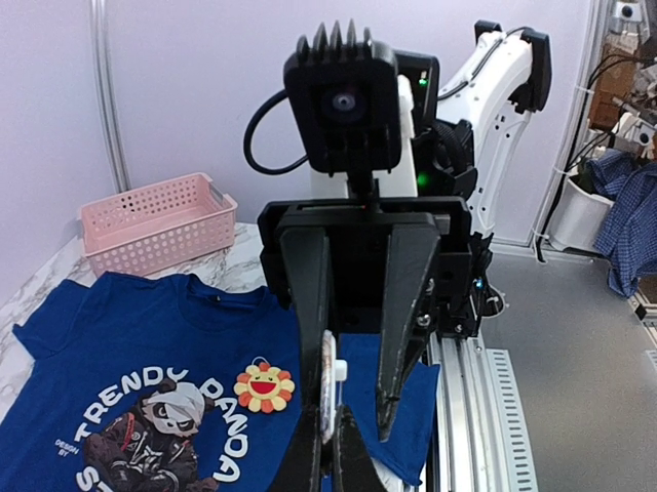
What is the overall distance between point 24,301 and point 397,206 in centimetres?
67.7

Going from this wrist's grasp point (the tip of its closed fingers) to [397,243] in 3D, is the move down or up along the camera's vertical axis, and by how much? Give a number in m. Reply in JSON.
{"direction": "up", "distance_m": 0.051}

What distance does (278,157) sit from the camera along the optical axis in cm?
72.5

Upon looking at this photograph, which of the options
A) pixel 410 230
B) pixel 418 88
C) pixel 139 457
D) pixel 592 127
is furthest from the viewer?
pixel 592 127

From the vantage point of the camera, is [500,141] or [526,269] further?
[526,269]

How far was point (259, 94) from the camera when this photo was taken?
2.147 feet

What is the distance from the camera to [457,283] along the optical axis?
0.543 feet

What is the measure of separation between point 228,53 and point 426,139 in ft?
1.806

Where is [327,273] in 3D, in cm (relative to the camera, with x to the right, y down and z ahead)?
(0.1, 1.3, 13.6)

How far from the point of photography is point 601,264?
0.680 meters

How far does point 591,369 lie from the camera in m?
0.435

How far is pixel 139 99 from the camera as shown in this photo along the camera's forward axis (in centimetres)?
68.7

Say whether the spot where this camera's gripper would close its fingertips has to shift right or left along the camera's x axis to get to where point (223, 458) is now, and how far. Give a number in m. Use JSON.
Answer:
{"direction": "left", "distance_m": 0.109}

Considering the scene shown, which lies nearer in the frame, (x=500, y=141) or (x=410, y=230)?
(x=410, y=230)

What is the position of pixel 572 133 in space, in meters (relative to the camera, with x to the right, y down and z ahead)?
(0.506, -0.218, 0.572)

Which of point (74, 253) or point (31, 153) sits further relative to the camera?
point (74, 253)

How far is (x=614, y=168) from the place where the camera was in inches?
24.10

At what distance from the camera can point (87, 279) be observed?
54.2 cm

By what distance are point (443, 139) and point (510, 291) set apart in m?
0.477

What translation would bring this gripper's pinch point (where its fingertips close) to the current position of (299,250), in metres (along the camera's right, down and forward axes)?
(-0.011, -0.048, 0.048)

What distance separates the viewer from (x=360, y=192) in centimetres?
17.7

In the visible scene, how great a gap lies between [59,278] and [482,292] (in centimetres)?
79.4

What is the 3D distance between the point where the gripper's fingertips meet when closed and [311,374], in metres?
0.020

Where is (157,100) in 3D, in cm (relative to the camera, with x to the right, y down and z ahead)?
(-37.7, -31.3, 68.4)

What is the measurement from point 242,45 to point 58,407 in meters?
0.685

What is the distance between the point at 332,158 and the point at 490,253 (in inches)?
16.65

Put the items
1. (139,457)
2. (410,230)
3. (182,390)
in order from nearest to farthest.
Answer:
1. (410,230)
2. (139,457)
3. (182,390)
